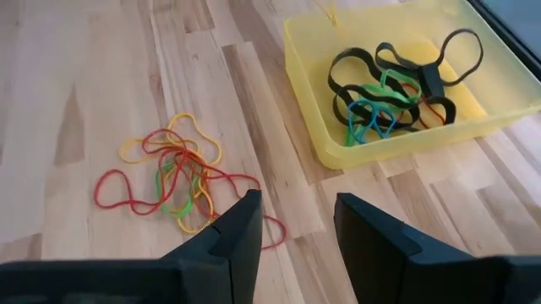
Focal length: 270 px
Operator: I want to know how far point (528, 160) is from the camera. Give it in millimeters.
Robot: approx. 323 millimeters
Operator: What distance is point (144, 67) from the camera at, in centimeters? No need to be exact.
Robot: approx. 36 centimeters
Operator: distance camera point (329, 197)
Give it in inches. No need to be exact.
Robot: approx. 11 inches
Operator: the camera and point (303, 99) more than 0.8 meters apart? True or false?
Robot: false
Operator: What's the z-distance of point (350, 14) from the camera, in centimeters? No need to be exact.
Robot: approx. 34 centimeters
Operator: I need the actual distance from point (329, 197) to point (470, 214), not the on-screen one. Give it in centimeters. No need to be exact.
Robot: approx. 15 centimeters
